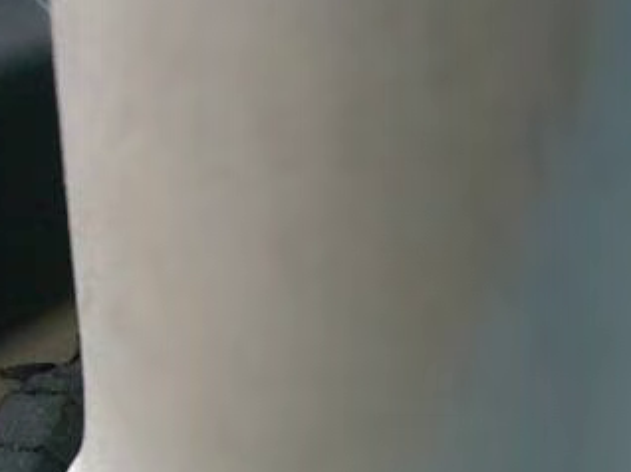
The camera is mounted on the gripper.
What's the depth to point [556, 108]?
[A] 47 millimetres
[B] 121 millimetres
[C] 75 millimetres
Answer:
A
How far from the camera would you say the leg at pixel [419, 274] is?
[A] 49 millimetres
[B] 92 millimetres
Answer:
A
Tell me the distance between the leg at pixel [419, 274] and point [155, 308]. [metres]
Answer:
0.018 metres
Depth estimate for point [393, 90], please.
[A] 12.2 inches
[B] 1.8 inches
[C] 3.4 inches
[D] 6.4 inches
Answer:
B
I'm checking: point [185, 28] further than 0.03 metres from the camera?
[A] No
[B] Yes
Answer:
B
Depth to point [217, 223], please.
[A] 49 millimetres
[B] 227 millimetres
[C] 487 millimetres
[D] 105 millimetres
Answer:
A
